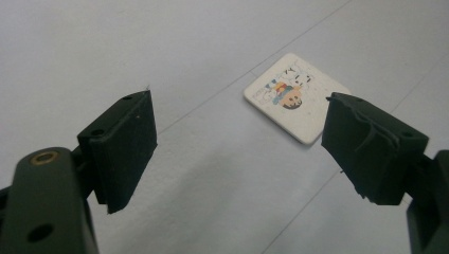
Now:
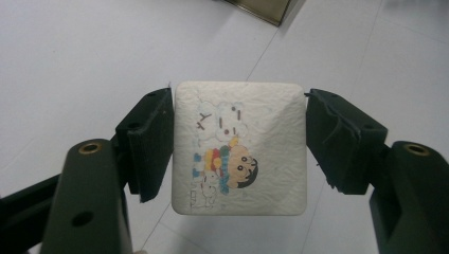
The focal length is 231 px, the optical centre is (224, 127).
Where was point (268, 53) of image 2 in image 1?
out of view
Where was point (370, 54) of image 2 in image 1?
out of view
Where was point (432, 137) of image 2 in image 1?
out of view
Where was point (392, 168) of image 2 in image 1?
on the gripper
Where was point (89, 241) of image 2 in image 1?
on the gripper
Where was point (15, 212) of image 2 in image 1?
on the gripper
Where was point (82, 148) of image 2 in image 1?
on the gripper
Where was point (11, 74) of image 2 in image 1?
out of view
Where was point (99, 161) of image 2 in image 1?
on the gripper
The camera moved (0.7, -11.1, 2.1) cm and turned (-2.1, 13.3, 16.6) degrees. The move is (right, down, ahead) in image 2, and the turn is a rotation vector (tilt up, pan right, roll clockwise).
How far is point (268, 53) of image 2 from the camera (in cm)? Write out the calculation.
Match in image 1: out of view, so can't triangulate
Depth: about 22.8 cm
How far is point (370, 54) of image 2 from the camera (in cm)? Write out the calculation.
Match in image 1: out of view, so can't triangulate
Depth: about 24.1 cm
